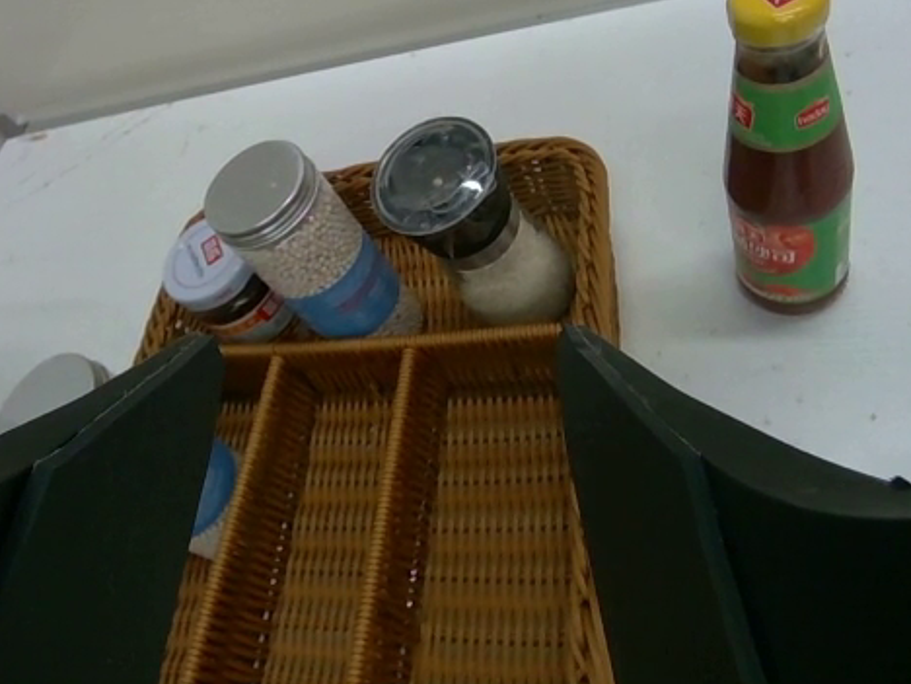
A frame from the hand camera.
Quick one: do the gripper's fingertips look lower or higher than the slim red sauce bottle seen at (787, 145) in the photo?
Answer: Lower.
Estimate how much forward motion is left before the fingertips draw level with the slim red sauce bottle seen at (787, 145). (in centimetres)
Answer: 14.0cm.
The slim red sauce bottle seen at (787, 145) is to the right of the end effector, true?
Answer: Yes.
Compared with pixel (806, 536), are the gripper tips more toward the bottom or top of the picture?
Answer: Top.
